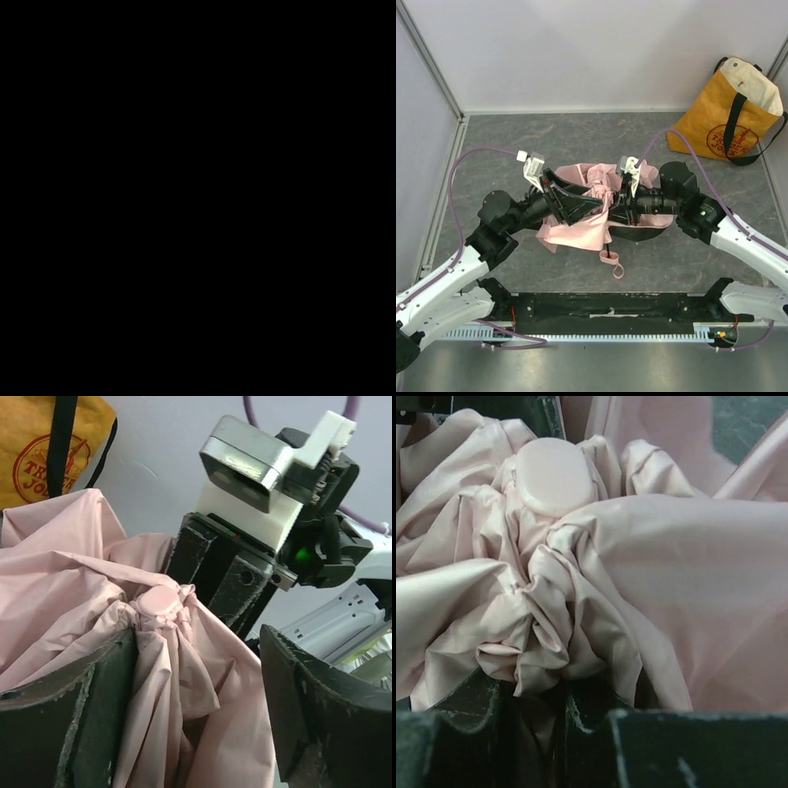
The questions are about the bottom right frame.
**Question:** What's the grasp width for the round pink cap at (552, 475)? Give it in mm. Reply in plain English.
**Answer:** The real-world width of the round pink cap at (552, 475) is close to 21mm.

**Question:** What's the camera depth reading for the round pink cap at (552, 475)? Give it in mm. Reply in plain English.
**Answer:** Looking through the camera, the round pink cap at (552, 475) is about 104mm away.

